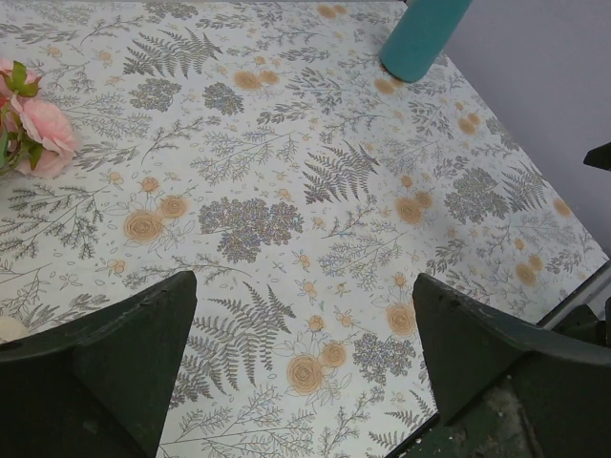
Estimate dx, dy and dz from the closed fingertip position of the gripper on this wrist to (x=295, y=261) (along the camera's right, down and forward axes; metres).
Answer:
(-0.012, 0.016, 0.304)

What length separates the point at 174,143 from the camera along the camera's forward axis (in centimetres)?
46.9

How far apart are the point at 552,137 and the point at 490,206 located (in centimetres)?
24.8

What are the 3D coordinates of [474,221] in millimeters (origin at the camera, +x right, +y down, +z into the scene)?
(272, -17, 601)

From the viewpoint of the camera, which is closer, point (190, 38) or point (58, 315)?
point (58, 315)

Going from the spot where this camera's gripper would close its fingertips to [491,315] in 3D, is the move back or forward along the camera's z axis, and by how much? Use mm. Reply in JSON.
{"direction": "back", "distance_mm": 51}

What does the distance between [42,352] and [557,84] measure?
2.878 feet

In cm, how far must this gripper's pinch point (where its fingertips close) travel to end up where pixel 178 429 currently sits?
26.9

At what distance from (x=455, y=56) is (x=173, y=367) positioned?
0.915 m

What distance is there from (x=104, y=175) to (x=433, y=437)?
473mm

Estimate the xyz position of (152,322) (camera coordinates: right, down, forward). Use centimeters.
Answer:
(-4.5, 2.6, 10.7)

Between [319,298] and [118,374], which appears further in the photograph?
[319,298]

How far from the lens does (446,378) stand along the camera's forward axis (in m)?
0.113

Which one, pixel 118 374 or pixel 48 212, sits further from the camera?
pixel 48 212

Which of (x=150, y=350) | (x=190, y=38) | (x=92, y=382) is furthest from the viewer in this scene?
(x=190, y=38)

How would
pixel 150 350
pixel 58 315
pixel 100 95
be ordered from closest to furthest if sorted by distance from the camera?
pixel 150 350, pixel 58 315, pixel 100 95

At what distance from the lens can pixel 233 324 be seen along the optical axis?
393 mm

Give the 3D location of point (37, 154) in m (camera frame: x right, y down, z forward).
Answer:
(-0.273, -0.079, 0.373)

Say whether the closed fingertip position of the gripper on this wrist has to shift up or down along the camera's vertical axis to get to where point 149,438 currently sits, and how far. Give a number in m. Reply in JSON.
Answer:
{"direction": "down", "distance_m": 0.040}

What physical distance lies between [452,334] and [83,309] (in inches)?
13.95

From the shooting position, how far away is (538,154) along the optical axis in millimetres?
750

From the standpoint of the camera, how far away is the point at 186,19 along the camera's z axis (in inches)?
22.89

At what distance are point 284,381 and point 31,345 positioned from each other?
13.38 inches

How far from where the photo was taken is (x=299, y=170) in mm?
521

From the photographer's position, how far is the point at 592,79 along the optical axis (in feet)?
2.160

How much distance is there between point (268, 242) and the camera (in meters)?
0.452

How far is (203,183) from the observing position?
0.458 m
